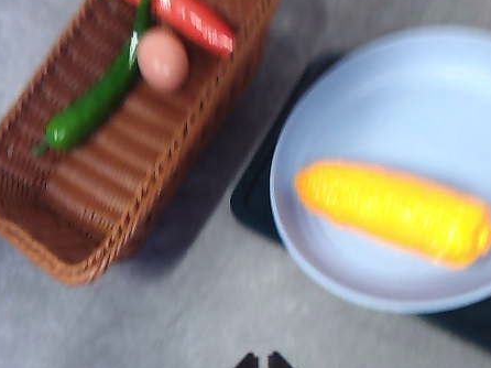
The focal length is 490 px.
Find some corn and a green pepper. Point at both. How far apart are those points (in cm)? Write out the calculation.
Corn: pixel (396, 212), depth ≈ 30.8 cm
Green pepper: pixel (91, 105), depth ≈ 45.6 cm
Difference across the image ≈ 26.2 cm
Depth difference = 45.6 − 30.8 = 14.8 cm
Total distance = √(difference across the image² + depth difference²) = √(26.2² + 14.8²) = 30.1 cm
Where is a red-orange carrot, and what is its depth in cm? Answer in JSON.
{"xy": [181, 12], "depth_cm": 43.3}
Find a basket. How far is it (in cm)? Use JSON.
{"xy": [87, 194], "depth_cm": 45.8}
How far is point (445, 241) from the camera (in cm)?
29.2
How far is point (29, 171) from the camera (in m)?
0.47
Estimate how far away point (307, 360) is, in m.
0.34
